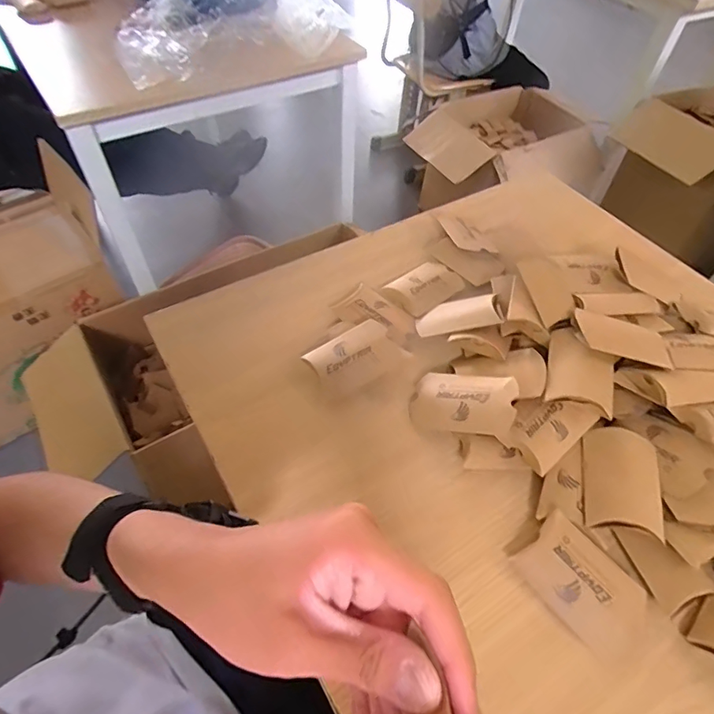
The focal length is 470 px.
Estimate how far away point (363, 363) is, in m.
0.443
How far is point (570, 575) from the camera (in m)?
0.336
